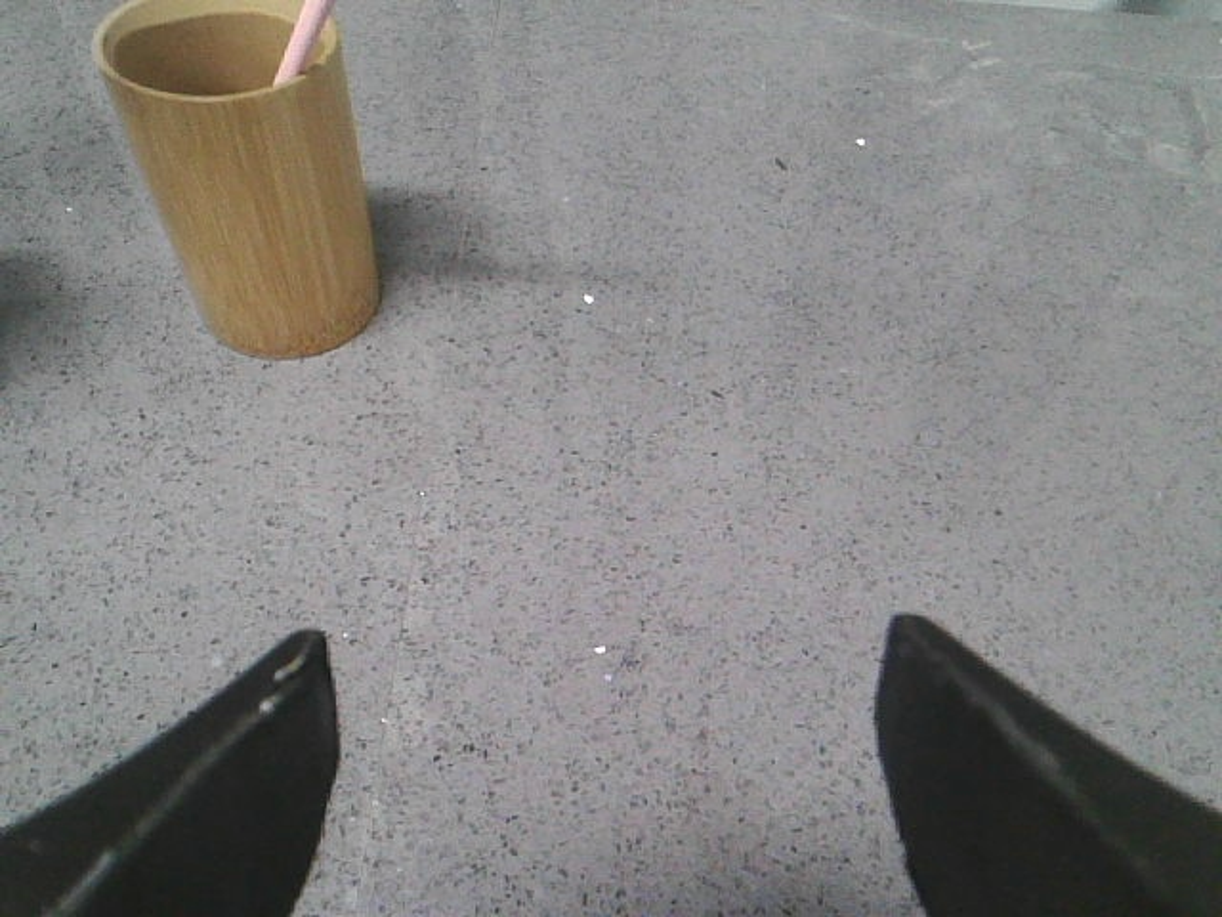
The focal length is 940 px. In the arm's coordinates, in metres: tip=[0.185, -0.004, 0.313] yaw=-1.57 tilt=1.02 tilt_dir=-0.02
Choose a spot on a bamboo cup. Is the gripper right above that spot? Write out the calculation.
Bamboo cup: at (249, 163)
Spot straight below the gripper: below the image
Error right in the image ≈ -0.124 m
Error up in the image ≈ 0.233 m
Image right, in the arm's axes = (cos(yaw), sin(yaw)) = (cos(-1.57), sin(-1.57)) = (0.001, -1.000)
Image up, in the arm's axes = (-sin(yaw), cos(yaw)) = (1.000, 0.001)
Move = error right × image right + error up × image up = -0.124 × (0.001, -1.000) + 0.233 × (1.000, 0.001) = (0.233, 0.124) m
New position = tip + move = (0.185, -0.004) + (0.233, 0.124) = (0.418, 0.120) m
Length of the move = √(0.233² + 0.124²) = 0.264 m
Lined up (within 0.02 m)? 0.264 ≥ 0.02, so no
